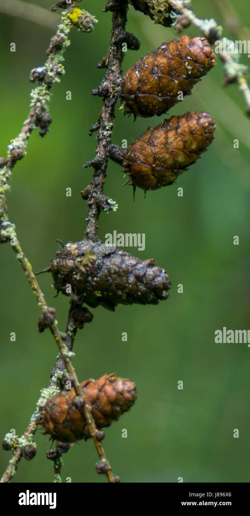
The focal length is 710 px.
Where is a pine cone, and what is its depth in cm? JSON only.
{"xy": [108, 275], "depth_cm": 19.8}
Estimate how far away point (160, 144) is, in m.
0.204
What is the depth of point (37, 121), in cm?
19.7
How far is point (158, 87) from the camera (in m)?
0.200
